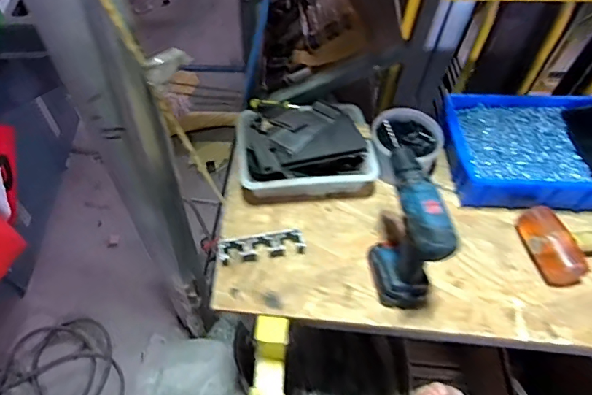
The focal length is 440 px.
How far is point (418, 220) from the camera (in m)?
0.600
